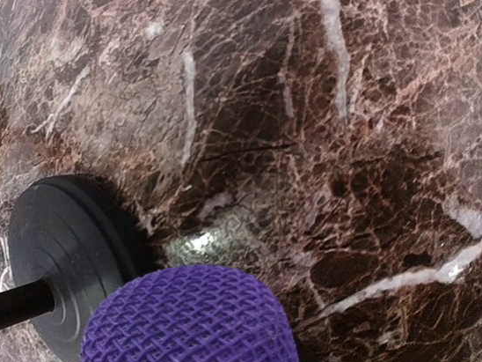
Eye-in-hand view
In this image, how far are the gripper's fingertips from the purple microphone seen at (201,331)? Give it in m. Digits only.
0.039
